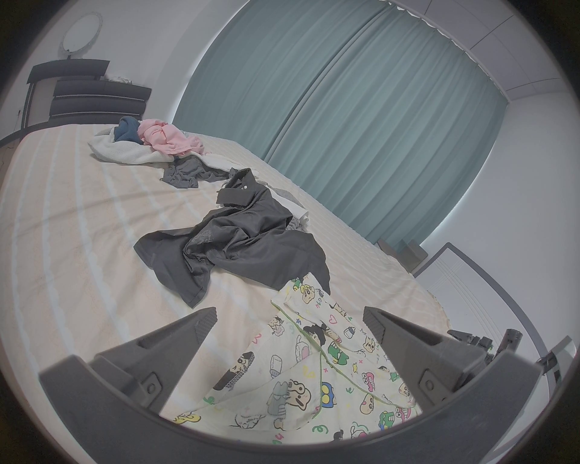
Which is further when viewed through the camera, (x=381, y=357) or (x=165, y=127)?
(x=165, y=127)

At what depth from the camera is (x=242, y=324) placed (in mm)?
201

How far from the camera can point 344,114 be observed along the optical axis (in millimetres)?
1106

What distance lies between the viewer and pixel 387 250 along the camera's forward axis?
1.330 m

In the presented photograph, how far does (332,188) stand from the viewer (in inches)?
53.86

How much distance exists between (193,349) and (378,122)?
63.63 inches

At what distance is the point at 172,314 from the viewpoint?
0.159m

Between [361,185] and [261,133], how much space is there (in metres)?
1.069

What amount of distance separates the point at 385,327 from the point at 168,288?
251 mm

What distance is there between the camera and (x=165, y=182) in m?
0.336

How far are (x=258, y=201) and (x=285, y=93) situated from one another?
1453 mm

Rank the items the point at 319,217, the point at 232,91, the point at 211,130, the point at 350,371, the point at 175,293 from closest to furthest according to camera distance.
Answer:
the point at 175,293, the point at 350,371, the point at 319,217, the point at 232,91, the point at 211,130

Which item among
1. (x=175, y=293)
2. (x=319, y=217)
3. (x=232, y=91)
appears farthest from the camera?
(x=232, y=91)

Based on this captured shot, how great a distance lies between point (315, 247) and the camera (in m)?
0.421

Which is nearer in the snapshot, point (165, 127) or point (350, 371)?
point (350, 371)

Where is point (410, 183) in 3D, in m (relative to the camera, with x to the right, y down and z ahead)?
(1.081, -0.432, 1.147)

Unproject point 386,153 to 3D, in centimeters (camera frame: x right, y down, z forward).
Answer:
(83.1, -66.9, 112.5)

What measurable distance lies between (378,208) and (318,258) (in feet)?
3.954

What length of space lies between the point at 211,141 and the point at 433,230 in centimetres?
206.4

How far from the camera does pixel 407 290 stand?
0.604 metres

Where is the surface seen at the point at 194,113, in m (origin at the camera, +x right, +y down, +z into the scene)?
(-1.183, -1.475, 1.472)

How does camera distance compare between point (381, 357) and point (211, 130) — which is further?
point (211, 130)

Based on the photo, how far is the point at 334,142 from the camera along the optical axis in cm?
122.2
